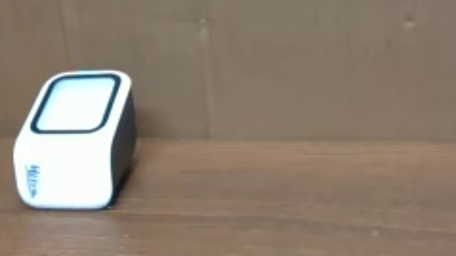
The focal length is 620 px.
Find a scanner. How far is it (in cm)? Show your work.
Pixel: (77, 138)
Edges: (16, 140), (136, 140)
Span in the image = 136 - 16 = 120 px
Physical span ≈ 11.1 cm
Distance = focal length * physical span / span in the image = 620 * 11.1 / 120 = 57.4 cm
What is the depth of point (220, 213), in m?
0.522
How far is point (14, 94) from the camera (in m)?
0.722
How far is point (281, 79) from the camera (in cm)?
62.3
